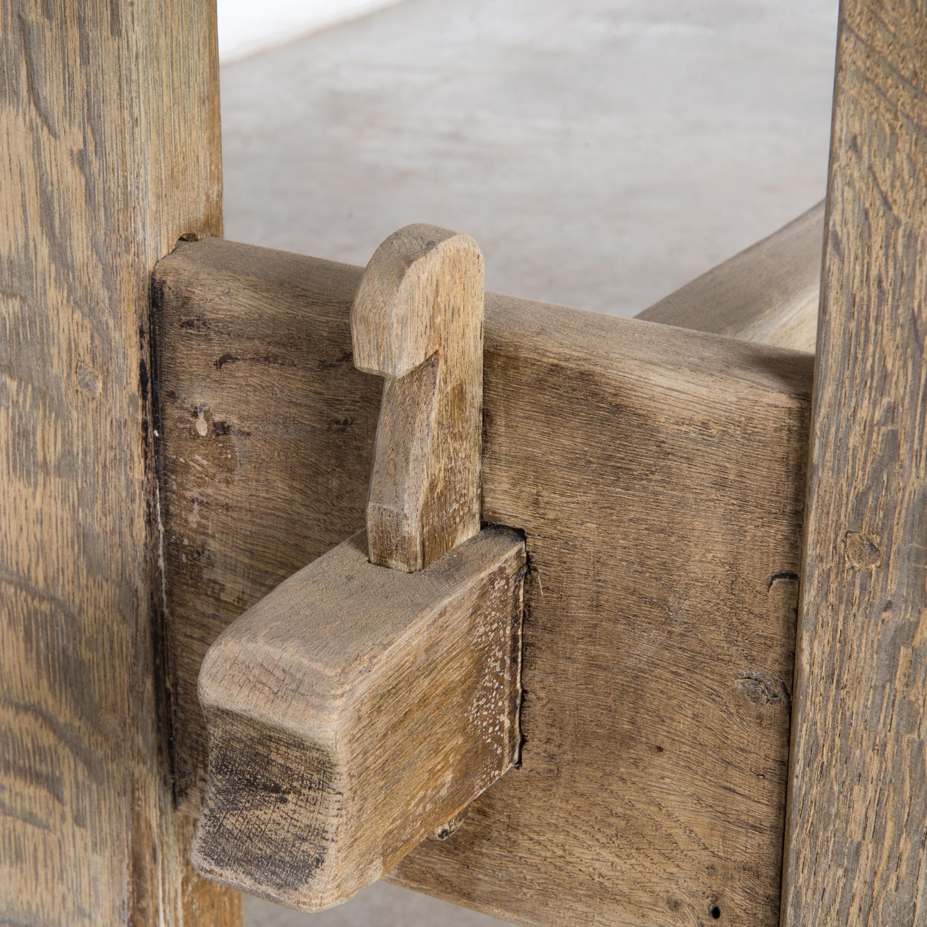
Q: Which of point (35, 527) and the rounded peg head near (415, 298) is the camera farther from?
A: point (35, 527)
Q: How far into the scene is point (17, 12), counting from the camera?
A: 71.9 centimeters
Q: Say the depth of point (189, 58).
A: 73.7 centimeters
Q: Camera-to-point (284, 657) range?
A: 61.8 centimeters
